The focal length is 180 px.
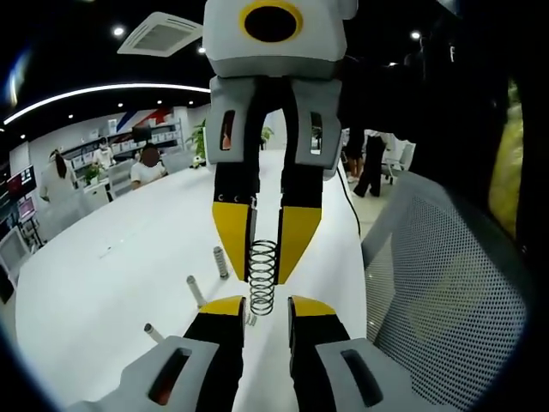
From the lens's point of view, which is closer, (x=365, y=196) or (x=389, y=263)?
(x=389, y=263)

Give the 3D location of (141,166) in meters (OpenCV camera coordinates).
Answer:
(-1.393, -0.505, 1.543)

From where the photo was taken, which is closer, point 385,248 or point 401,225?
point 401,225

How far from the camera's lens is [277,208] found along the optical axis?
1.667ft

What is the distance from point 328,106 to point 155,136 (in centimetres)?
625.9

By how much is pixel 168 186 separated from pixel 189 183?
128 millimetres

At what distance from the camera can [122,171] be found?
2113mm

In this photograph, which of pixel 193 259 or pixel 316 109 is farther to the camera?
pixel 193 259

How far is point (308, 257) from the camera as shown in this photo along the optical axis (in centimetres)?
30.7

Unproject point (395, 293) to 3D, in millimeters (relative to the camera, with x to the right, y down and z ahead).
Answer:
(171, 110, 186)

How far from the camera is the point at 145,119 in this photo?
13.558 ft

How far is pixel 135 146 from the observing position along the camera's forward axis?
12.243 ft

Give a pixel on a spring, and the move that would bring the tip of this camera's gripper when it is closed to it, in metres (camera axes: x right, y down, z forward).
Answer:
(262, 275), offset (-0.009, -0.022, -0.013)

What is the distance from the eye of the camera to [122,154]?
3.367 metres

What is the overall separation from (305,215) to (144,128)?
4.373 meters

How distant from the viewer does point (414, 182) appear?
22.0 cm

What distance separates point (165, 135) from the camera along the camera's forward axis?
4891 mm

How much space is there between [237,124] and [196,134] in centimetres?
81.0
